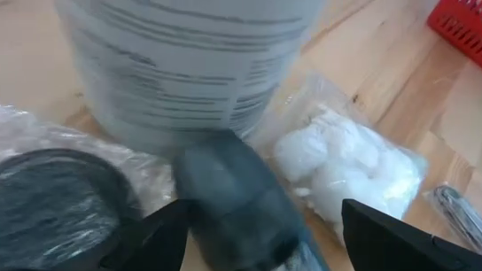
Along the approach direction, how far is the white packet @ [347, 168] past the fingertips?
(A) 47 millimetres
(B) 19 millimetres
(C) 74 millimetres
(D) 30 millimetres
A
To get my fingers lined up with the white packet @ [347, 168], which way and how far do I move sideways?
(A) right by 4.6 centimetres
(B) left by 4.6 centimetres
A
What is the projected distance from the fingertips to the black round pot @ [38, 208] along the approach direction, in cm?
0.5 centimetres
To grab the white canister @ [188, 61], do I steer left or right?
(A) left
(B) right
A
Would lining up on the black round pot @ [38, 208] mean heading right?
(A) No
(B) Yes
A
